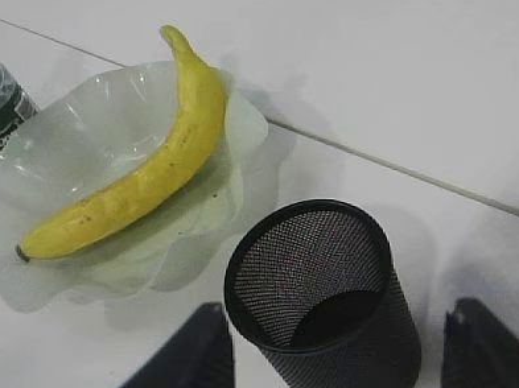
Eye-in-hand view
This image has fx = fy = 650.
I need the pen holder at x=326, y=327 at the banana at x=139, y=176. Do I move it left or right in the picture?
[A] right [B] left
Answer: B
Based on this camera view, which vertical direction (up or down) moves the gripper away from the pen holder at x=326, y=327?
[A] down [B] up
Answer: B
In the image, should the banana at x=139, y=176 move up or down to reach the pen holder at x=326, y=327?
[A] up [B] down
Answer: B
